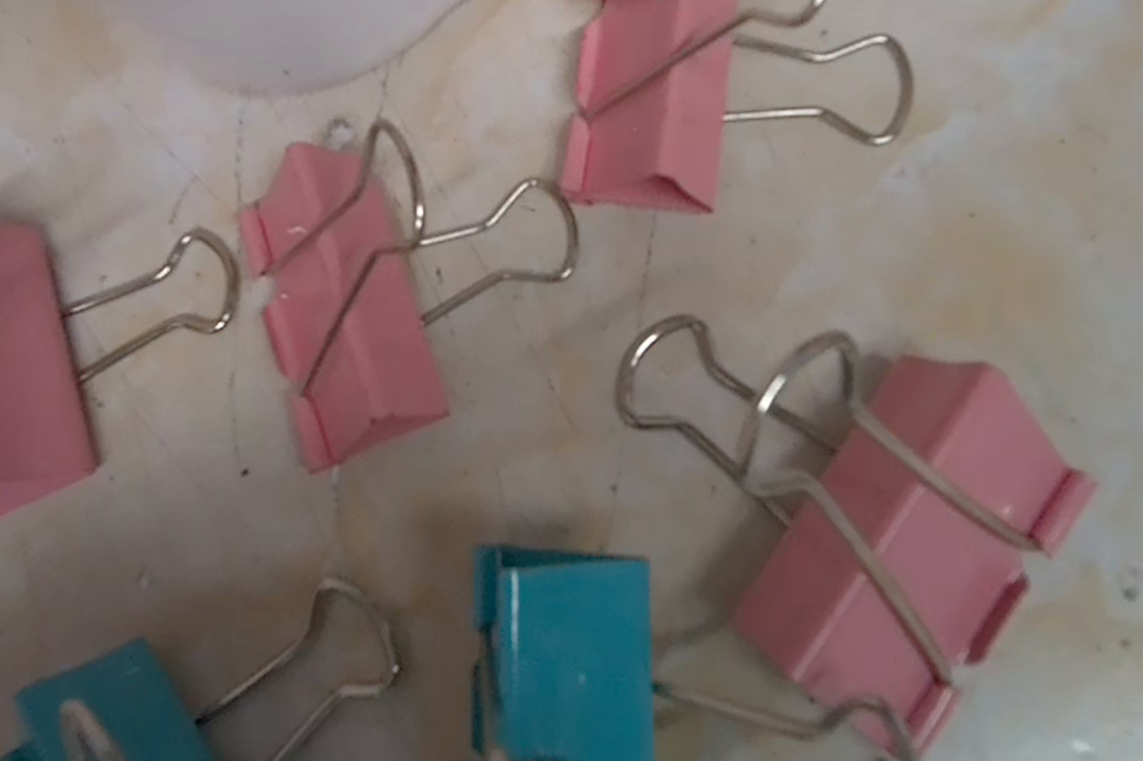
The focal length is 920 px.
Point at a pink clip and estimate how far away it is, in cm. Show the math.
Location: (882, 598)
Edges: (733, 622), (902, 359)
Apparent size = √((902 − 733)² + (622 − 359)²) = 313 px
Actual size ≈ 4.7 cm
Distance = focal length × actual size ÷ apparent size = 920 × 4.7 ÷ 313 = 13.8 cm
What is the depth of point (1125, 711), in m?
0.14
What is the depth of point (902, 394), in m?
0.14
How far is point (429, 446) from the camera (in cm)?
16.9
